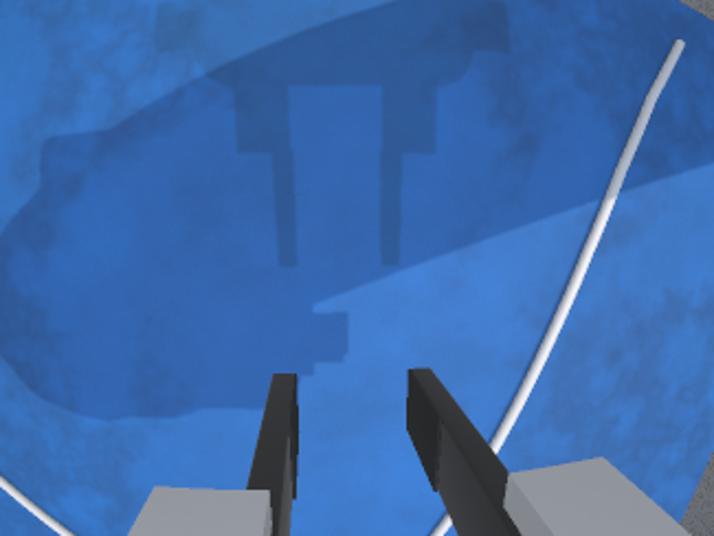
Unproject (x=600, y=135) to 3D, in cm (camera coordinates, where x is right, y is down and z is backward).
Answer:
(10.5, -5.6, -18.5)

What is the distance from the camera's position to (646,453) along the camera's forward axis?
0.20 m

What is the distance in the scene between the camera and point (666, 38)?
0.596ft

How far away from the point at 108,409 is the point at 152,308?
53 millimetres

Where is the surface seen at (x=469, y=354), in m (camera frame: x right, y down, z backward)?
(0.046, 0.035, -0.192)

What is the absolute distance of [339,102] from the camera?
0.18 meters

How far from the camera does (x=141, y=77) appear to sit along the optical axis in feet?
0.56

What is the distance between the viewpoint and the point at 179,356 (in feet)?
0.61

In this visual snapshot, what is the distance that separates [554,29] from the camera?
0.18m

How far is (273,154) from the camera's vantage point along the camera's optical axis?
0.18 m

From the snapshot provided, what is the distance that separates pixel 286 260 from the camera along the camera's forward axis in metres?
0.18

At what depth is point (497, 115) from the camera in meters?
0.18

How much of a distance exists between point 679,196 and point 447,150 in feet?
0.38

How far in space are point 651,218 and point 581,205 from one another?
0.04 m

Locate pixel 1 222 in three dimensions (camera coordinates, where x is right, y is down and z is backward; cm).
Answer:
(-15.7, -2.0, -17.3)
